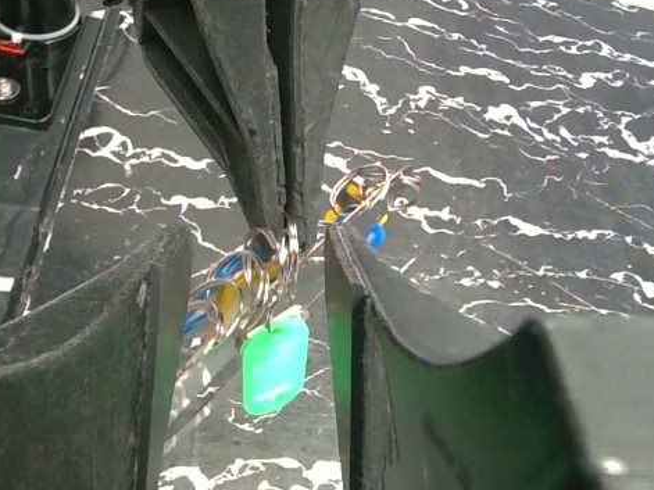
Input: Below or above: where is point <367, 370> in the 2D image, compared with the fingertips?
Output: below
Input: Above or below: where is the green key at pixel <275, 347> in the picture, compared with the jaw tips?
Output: below
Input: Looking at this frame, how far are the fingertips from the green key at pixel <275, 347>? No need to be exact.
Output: 2 in
